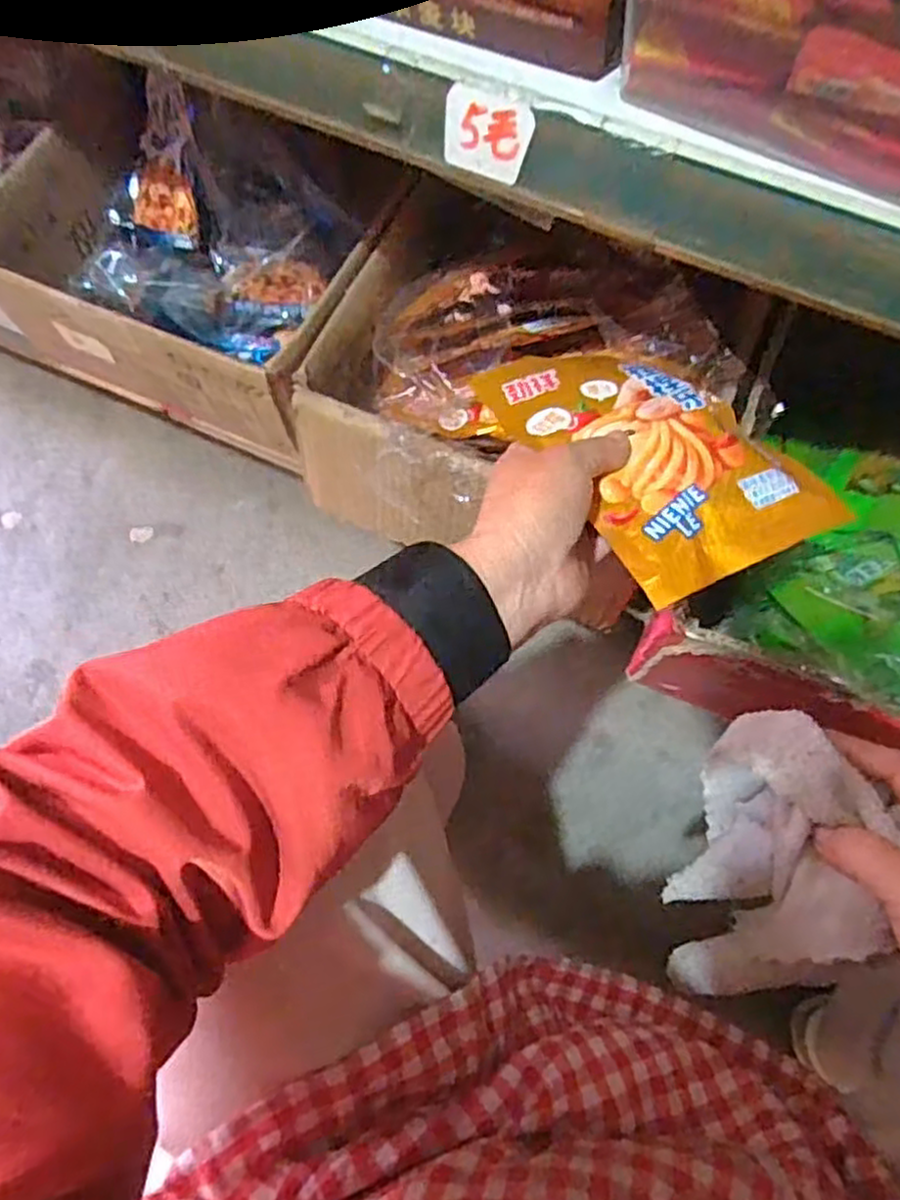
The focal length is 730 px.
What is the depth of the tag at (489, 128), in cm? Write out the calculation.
Endpoints: (444, 108), (533, 137)
True span ≈ 4.4 cm
Span in pixels = √((533 - 444)² + (137 - 108)²) = 94 px
Depth = focal length · true span / span in pixels = 730 · 4.4 / 94 = 34.2 cm
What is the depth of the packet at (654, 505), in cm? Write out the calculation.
Endpoints: (472, 381), (851, 517)
True span ≈ 20.6 cm
Span in pixels = √((851 - 472)² + (517 - 381)²) = 403 px
Depth = focal length · true span / span in pixels = 730 · 20.6 / 403 = 37.3 cm
